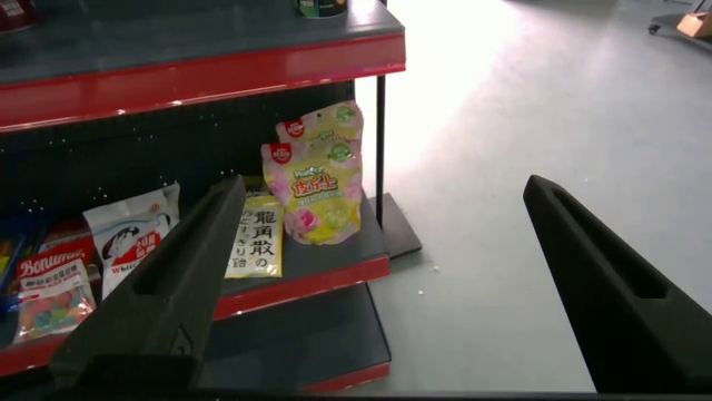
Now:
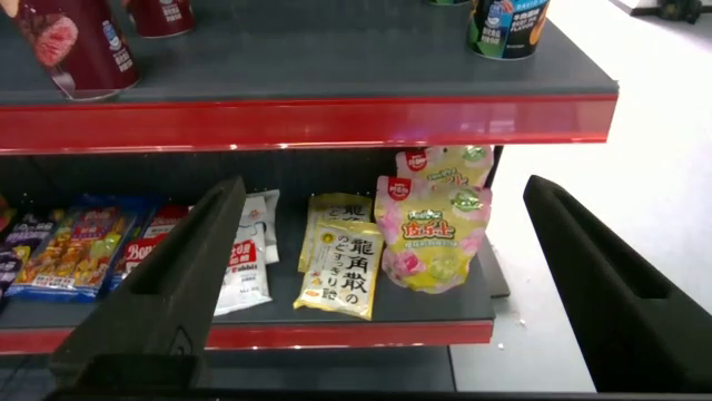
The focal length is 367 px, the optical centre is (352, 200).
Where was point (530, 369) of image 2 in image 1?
[446, 305]
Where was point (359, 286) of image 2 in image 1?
[267, 250]
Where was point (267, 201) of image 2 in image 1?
[167, 195]
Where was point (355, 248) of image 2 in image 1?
[259, 220]
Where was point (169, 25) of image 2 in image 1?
[11, 20]
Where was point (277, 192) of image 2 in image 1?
[177, 186]
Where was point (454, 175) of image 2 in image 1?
[332, 137]
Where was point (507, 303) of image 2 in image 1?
[421, 255]
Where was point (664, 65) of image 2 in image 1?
[520, 34]
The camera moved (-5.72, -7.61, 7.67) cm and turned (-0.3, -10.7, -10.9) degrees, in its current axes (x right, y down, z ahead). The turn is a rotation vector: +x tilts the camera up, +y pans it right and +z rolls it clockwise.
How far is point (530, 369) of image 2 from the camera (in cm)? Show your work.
In image 1: (446, 305)
Lens distortion: small
Without the rotation = (446, 305) rotated by (0.3, 10.7, 10.9) degrees = (499, 333)
Disparity in y = 333 - 369 = -36 px
Pixels from centre = 333 - 200 = 133 px
Depth = (focal length × move down - pixels from centre × move ahead) / disparity = (367 × (-7.61) - 133 × 7.67) / (-36) = (-2792.87 - 1020.11) / (-36) = -3812.98 / (-36) = 105.9 cm
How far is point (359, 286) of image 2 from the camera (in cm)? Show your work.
In image 1: (267, 250)
Lens distortion: small
Without the rotation = (267, 250) rotated by (0.3, 10.7, 10.9) degrees = (329, 237)
Disparity in y = 237 - 286 = -49 px
Pixels from centre = 237 - 200 = 37 px
Depth = (focal length × move down - pixels from centre × move ahead) / disparity = (367 × (-7.61) - 37 × 7.67) / (-49) = (-2792.87 - 283.79) / (-49) = -3076.66 / (-49) = 62.8 cm
